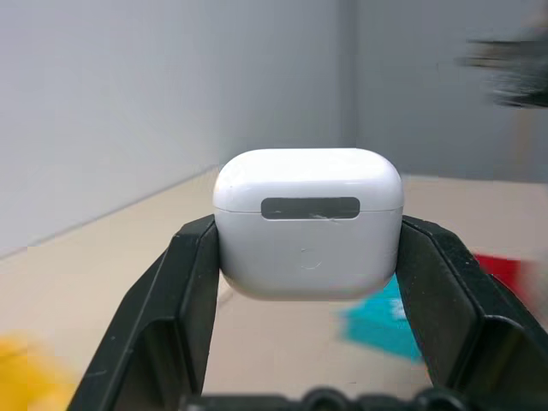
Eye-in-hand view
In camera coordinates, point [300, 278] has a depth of 0.088 meters.
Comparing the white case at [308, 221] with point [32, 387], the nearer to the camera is the white case at [308, 221].
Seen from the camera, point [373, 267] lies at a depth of 0.087 meters.
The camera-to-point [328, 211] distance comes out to 0.082 meters.
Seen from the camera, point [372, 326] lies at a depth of 0.285 meters.
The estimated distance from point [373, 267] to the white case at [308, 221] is 0.021 meters.
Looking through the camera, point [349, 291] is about 0.090 meters away.
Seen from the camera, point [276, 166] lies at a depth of 0.083 meters.
